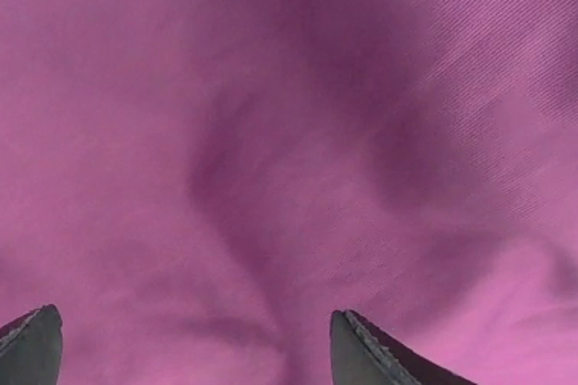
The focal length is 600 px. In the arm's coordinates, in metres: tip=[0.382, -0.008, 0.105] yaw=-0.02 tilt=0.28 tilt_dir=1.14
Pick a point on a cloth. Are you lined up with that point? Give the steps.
Cloth: pixel (235, 153)
Going straight down, the gripper lands at: (180, 160)
Gap right in the image ≈ 0.019 m
Gap up in the image ≈ 0.006 m
Image right, in the arm's axes = (cos(yaw), sin(yaw)) = (cos(-0.02), sin(-0.02)) = (1.000, -0.020)
Image up, in the arm's axes = (-sin(yaw), cos(yaw)) = (0.020, 1.000)
Move = gap right × image right + gap up × image up = 0.019 × (1.000, -0.020) + 0.006 × (0.020, 1.000) = (0.019, 0.006) m
Goal = tip + move = (0.382, -0.008) + (0.019, 0.006) = (0.401, -0.002) m
Length of the move = √(0.019² + 0.006²) = 0.01992 m
Lined up (within 0.02 m)? 0.01992 < 0.02, so yes
